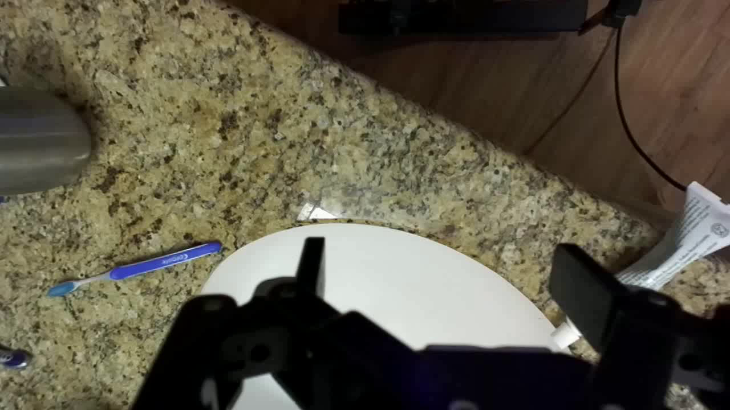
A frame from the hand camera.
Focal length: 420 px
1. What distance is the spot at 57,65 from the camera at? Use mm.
376 mm.
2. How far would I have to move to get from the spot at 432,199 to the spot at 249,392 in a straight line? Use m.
0.292 m.
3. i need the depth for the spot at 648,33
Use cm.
106.4 cm.
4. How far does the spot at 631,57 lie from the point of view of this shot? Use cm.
108.0 cm.
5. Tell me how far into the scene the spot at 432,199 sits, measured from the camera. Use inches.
14.1 in.
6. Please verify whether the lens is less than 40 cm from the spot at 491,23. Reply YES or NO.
NO.
